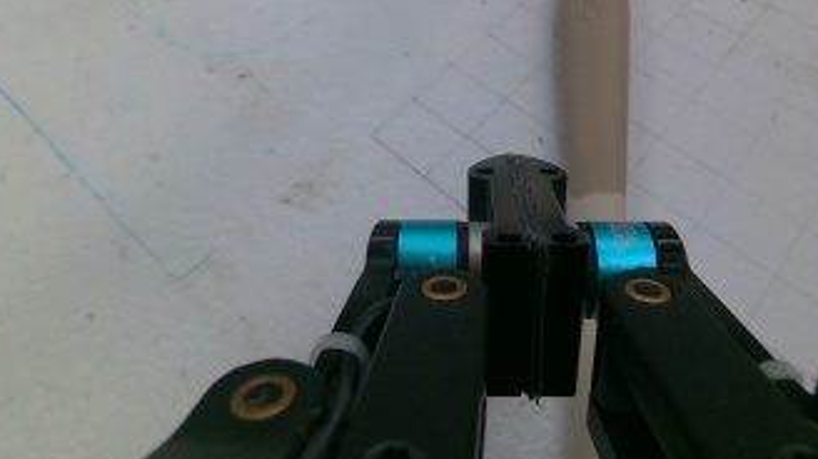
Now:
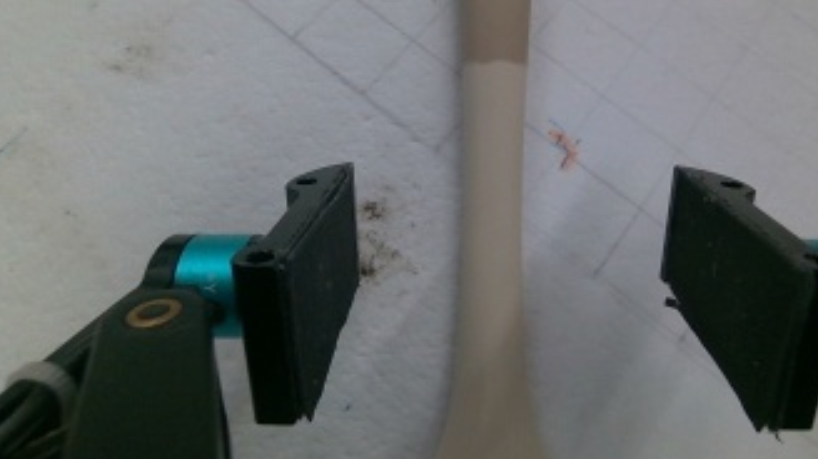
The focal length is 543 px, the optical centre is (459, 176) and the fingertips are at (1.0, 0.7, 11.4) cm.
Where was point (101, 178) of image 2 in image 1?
[270, 291]
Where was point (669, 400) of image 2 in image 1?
out of view
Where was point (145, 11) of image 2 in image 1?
[309, 155]
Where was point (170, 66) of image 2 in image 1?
[327, 199]
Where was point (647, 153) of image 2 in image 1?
[745, 278]
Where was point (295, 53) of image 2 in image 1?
[427, 189]
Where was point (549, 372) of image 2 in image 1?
out of view
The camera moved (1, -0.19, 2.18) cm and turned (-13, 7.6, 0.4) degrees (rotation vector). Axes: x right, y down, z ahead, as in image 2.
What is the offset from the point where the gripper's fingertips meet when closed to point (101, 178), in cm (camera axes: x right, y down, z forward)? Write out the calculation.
In image 1: (270, 291)
Lens distortion: small
Corrected for the turn = (270, 291) rotated by (13, -7.6, -0.4) degrees = (190, 170)
Shift in x = 190 - 101 = 89 px
Pixels from centre = 190 - 459 = -269 px
Depth = (focal length * move right - pixels from centre * move ahead) / shift = (543 * 1 - (-269) * 2.18) / 89 = (543 - (-586.42)) / 89 = 1129.42 / 89 = 12.7 cm
Right of the camera = (x - centre x) * depth / focal length = (101 - 459) * 12.7 / 543 = -8.4 cm
Down from the camera = (y - centre y) * depth / focal length = (178 - 176) * 12.7 / 543 = 0.0 cm
Offset = (right, down, depth) - fingertips = (-8.4, 0.0, 12.7) - (1.0, 0.7, 11.4) = (-9.4, -0.7, 1.3) cm
If I closed now, would that point be between the fingertips? no
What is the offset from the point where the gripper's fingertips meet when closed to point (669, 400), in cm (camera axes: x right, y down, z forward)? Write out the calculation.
In image 1: out of view, so can't triangulate
Depth by eye: about 11.9 cm
Right of the camera = (x - centre x) * depth / focal length = (669 - 459) * 11.9 / 543 = 4.6 cm
Down from the camera = (y - centre y) * depth / focal length = (400 - 176) * 11.9 / 543 = 4.9 cm
Offset = (right, down, depth) - fingertips = (4.6, 4.9, 11.9) - (1.0, 0.7, 11.4) = (3.6, 4.2, 0.5) cm
If I closed now, would that point be between the fingertips? no
